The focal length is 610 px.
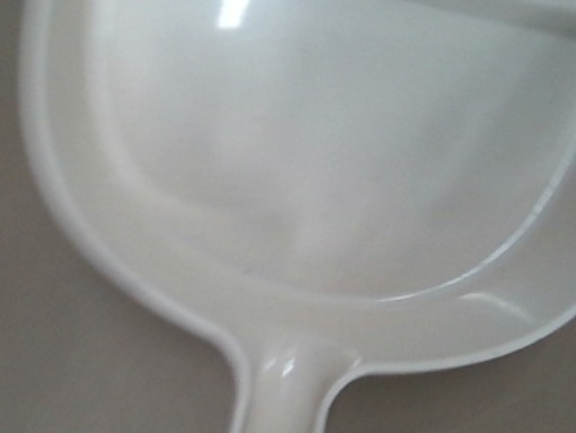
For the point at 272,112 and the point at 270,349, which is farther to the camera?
the point at 272,112

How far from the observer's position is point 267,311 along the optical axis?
23.2cm

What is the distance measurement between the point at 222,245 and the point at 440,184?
9.2 cm

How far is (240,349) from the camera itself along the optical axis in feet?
0.702

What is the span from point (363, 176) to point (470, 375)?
3.69 inches

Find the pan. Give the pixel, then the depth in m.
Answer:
(360, 140), 0.252 m

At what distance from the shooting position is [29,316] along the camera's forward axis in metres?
0.244

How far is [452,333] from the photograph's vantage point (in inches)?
9.37

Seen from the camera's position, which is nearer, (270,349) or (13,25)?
(270,349)

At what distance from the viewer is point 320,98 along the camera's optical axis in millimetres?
251

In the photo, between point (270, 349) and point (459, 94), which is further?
point (459, 94)

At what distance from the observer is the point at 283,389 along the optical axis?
0.696ft

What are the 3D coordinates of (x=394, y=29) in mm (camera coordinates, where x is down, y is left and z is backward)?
(-75, -42, -252)

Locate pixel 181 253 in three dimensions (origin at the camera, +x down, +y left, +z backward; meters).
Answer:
(0.015, 0.043, -0.242)

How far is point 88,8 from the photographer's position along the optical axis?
243mm

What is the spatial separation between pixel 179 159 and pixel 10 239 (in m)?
0.078

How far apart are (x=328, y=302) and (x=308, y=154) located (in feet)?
0.197

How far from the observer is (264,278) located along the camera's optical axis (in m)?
0.245
